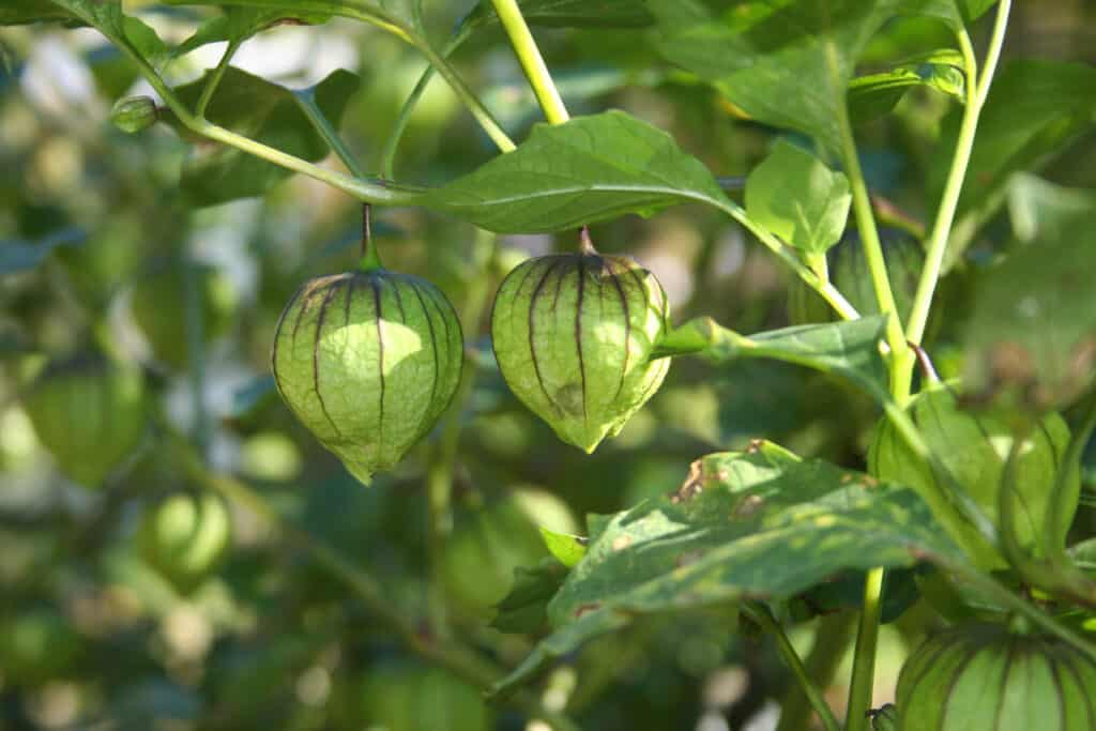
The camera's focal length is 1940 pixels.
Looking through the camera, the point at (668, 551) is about 36.5 cm away.
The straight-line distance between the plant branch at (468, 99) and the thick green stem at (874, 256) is 9.0 cm.
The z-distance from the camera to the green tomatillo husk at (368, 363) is 40.8 cm.
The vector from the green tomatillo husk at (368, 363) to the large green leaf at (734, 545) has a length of 10.3 cm.
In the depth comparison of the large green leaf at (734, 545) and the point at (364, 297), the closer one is the large green leaf at (734, 545).
